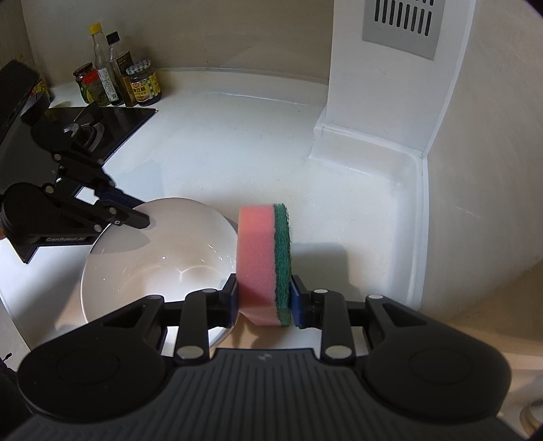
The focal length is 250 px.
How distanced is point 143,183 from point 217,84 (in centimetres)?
27.4

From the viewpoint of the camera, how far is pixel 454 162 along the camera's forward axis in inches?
7.08

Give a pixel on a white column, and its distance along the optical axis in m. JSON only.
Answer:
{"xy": [380, 101], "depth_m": 0.257}

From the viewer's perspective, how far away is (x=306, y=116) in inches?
16.72

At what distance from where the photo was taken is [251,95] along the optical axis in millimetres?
475

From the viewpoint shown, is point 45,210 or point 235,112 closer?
point 45,210

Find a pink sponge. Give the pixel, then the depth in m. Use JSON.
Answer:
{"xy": [256, 258], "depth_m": 0.138}

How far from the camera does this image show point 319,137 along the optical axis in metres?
0.33

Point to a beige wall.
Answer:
[492,203]

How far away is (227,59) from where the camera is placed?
43.7 centimetres

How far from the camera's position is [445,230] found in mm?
172

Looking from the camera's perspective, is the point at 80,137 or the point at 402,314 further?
the point at 80,137

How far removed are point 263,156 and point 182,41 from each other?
337mm

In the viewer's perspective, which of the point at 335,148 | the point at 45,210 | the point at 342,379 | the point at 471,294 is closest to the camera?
the point at 342,379

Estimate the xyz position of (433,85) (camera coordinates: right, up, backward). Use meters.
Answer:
(0.187, 0.144, -0.205)

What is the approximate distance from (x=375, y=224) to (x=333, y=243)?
0.207ft

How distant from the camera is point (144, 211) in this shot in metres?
0.24

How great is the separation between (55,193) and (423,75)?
0.36 m

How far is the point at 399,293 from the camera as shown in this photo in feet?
0.69

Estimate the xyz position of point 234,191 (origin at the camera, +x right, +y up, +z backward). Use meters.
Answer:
(-0.037, 0.034, -0.334)
